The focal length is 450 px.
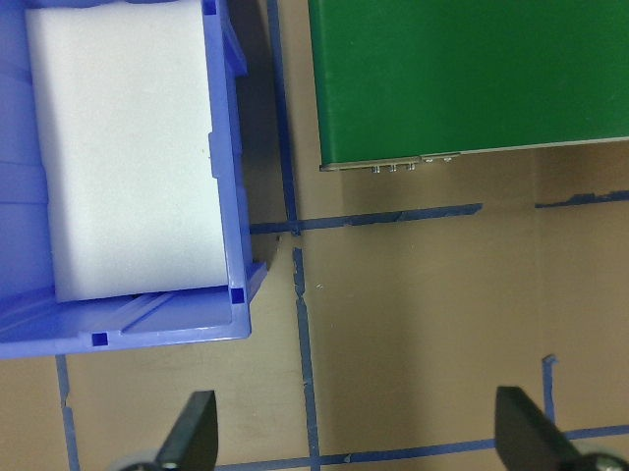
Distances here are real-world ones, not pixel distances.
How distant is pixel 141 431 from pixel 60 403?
8.4 cm

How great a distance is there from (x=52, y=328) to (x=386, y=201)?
297 millimetres

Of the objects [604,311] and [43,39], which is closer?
[43,39]

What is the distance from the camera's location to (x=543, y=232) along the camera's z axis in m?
0.437

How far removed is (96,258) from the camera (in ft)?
1.316

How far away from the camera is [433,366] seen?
44.6 centimetres

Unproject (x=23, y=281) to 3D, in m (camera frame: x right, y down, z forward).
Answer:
(-0.237, 0.036, 0.364)

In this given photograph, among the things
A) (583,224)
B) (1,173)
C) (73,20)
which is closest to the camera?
(1,173)

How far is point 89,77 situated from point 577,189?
17.98 inches

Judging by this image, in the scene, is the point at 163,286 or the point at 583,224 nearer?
the point at 163,286

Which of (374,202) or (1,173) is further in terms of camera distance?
(374,202)

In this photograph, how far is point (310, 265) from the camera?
43.8 centimetres

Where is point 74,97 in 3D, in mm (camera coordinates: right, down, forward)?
(-212, -120, 394)

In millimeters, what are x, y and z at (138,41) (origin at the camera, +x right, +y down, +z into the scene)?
(-156, -168, 392)

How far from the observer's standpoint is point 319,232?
436mm

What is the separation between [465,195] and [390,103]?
5.10 inches

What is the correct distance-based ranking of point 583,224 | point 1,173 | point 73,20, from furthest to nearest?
point 583,224 > point 73,20 > point 1,173

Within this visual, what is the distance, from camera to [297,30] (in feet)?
1.386

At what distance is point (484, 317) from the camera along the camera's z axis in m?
0.443

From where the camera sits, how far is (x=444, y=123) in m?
0.361

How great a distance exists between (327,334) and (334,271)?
2.45 inches

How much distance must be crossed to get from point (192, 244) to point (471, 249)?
10.28 inches

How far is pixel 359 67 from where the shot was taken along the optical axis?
1.174 ft
